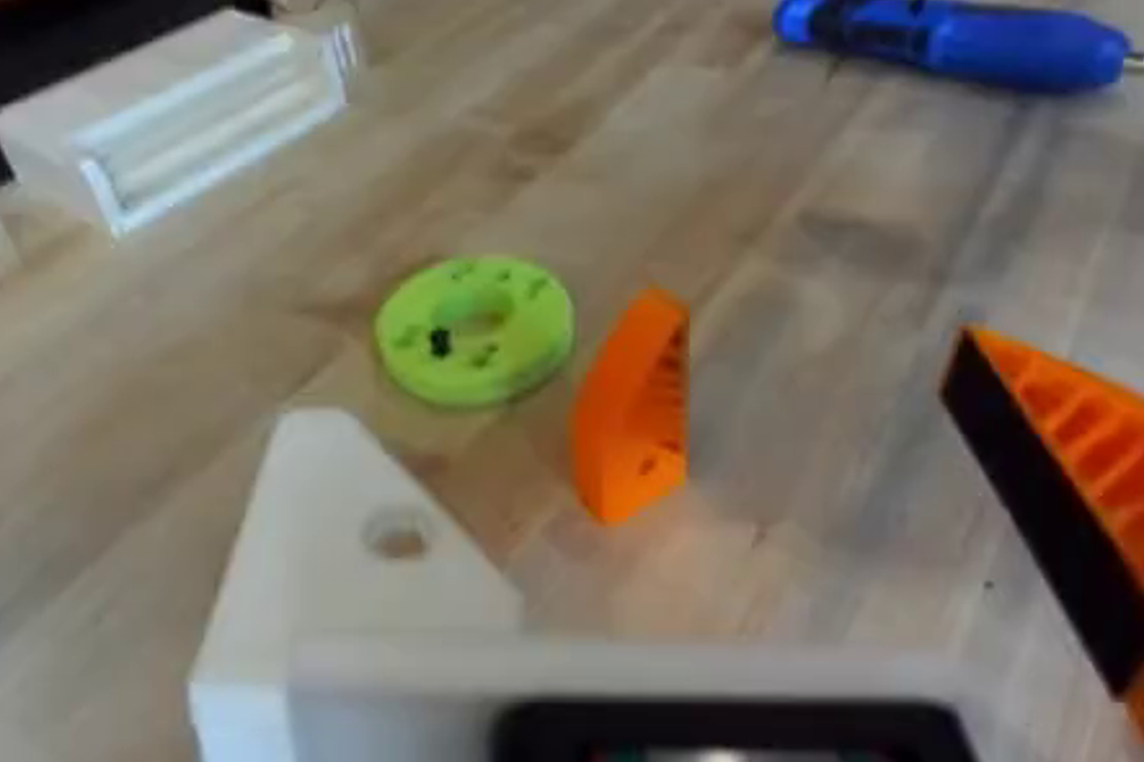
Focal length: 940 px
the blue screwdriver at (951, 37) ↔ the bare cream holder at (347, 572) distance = 57.8 centimetres.
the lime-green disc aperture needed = 9.1 centimetres.
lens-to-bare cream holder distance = 10.3 centimetres.
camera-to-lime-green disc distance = 44.6 centimetres.
